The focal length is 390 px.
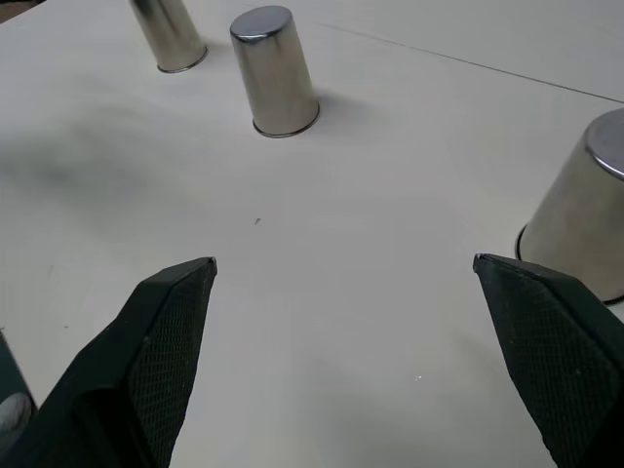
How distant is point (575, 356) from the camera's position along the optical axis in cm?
6.4

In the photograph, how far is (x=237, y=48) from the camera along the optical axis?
0.27 meters

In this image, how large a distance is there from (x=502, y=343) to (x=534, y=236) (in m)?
0.12

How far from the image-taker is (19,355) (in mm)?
244

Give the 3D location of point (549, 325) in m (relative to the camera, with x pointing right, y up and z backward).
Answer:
(0.045, -0.017, -0.071)

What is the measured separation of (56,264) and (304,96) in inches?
8.86

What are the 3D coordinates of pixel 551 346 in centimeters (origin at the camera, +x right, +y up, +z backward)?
(4.6, -2.1, -7.1)

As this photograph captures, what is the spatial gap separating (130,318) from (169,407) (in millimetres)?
18

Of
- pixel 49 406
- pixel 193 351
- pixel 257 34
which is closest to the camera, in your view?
pixel 49 406

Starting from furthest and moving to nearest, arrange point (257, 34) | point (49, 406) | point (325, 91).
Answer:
point (325, 91) > point (257, 34) > point (49, 406)

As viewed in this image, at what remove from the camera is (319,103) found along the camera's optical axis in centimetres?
33.0

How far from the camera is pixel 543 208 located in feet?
0.60

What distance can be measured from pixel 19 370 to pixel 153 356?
242 millimetres

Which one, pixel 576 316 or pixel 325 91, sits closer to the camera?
pixel 576 316

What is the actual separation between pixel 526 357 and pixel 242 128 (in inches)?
11.68

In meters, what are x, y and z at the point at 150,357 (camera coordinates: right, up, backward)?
(-0.026, -0.020, -0.063)

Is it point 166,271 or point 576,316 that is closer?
point 576,316

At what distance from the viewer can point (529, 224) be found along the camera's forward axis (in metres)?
0.19

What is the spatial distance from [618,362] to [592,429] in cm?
1.2

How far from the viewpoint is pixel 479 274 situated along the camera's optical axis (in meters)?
0.10

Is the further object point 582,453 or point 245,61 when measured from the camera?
point 245,61

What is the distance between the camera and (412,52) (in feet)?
1.14

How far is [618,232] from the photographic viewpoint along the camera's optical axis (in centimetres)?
14.8
